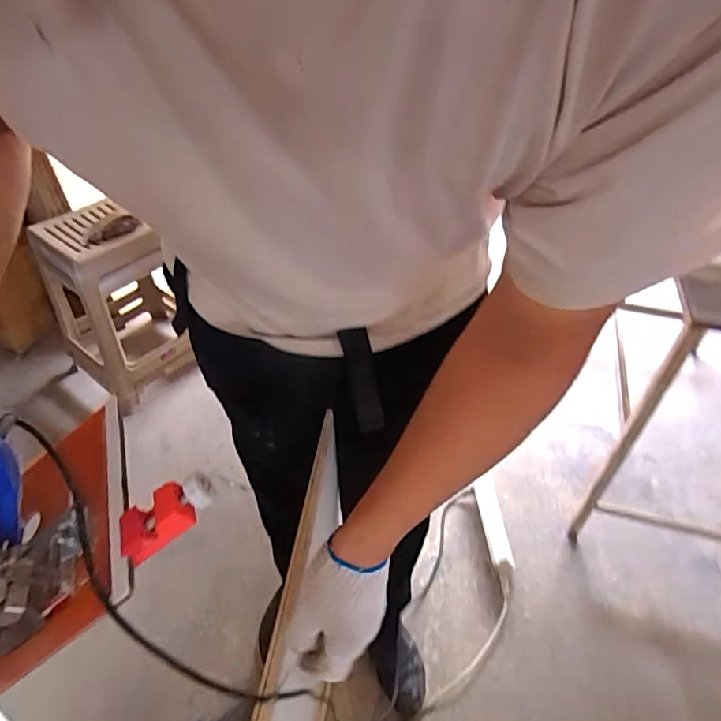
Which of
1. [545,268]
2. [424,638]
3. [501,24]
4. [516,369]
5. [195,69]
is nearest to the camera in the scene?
[501,24]

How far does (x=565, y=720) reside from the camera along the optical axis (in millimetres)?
1061

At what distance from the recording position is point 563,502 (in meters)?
1.394

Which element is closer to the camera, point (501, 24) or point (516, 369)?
point (501, 24)

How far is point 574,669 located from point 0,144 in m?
1.317

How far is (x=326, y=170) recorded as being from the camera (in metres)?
0.255

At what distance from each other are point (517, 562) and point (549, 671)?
0.772 ft

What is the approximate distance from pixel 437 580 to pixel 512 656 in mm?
216

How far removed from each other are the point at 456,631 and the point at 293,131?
1.196 meters

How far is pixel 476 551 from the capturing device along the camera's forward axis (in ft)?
4.252

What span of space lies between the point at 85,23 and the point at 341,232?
0.508ft

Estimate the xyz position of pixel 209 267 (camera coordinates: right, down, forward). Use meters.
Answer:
(-0.112, -0.068, 0.387)

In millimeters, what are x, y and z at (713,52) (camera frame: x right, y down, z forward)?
(120, -105, 183)

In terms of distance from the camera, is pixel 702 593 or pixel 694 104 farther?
pixel 702 593

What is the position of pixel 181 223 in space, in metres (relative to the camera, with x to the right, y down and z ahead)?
(-0.113, -0.087, 0.332)

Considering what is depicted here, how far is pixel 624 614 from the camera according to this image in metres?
1.231

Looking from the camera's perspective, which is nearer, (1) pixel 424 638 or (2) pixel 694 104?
(2) pixel 694 104

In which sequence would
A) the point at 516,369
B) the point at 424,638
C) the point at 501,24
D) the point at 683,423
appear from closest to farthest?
the point at 501,24 → the point at 516,369 → the point at 424,638 → the point at 683,423

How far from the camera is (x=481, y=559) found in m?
1.284

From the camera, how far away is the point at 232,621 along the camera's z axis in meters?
1.162

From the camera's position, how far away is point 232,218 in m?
0.320

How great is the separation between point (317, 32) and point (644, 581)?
4.697 ft

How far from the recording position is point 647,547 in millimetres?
1349
